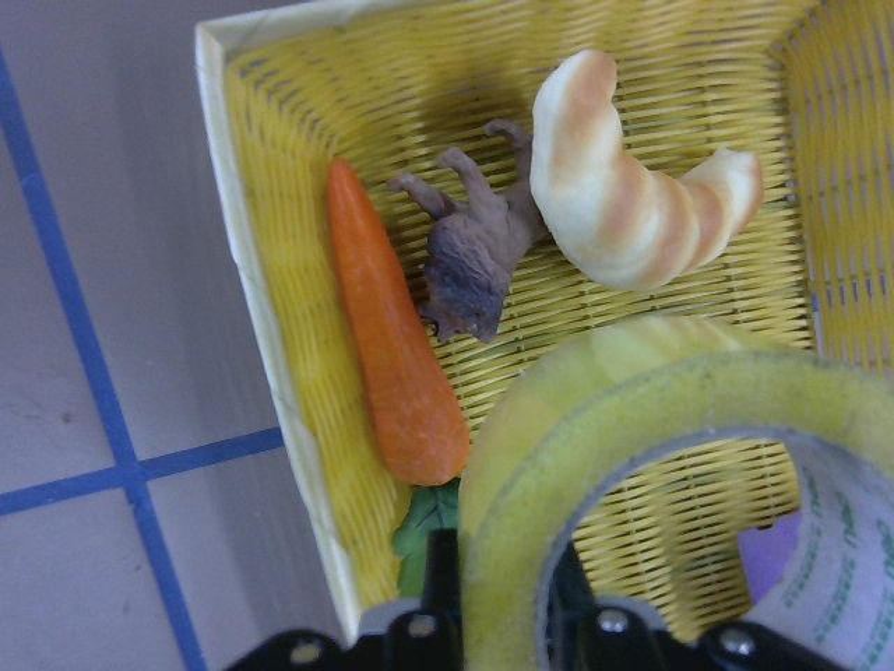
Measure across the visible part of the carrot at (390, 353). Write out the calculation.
Actual size ~ 12.9 cm
Edges: (327, 188), (440, 482)
Size in the image = sqrt((440 - 327)**2 + (482 - 188)**2) = 315 px
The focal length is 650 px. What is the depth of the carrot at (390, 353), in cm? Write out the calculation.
Distance = focal length * actual size / size in the image = 650 * 12.9 / 315 = 26.6 cm
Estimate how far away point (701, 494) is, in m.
0.328
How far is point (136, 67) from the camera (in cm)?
27.2
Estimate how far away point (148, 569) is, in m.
0.308
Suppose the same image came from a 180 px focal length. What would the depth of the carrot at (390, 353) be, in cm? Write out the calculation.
Distance = focal length * actual size / size in the image = 180 * 12.9 / 315 = 7.4 cm
